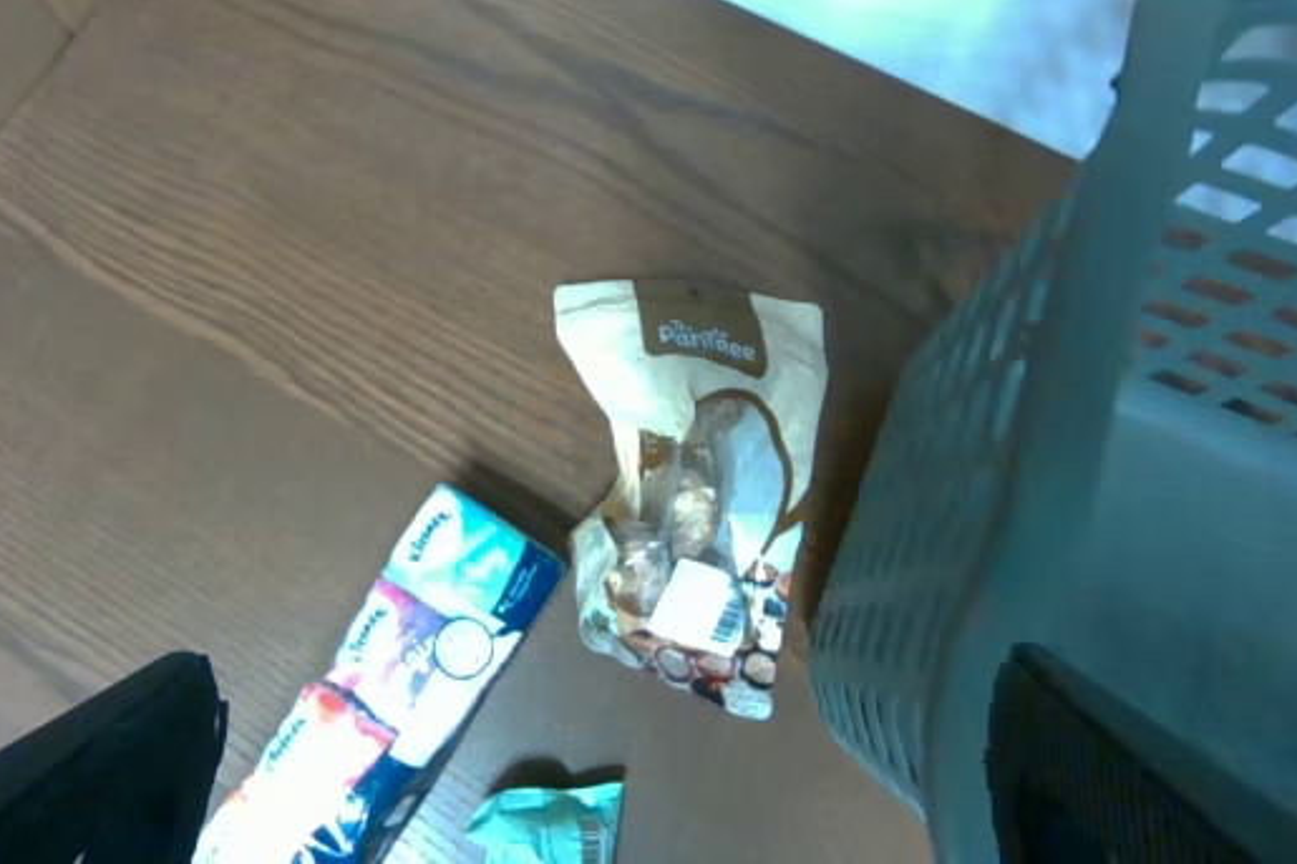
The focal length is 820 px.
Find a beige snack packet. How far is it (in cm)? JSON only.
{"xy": [696, 356], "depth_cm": 41.5}
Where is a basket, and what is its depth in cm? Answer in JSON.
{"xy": [1167, 595], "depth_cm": 40.0}
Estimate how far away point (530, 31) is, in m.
0.523
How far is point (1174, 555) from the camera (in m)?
0.404
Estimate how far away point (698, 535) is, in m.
0.400
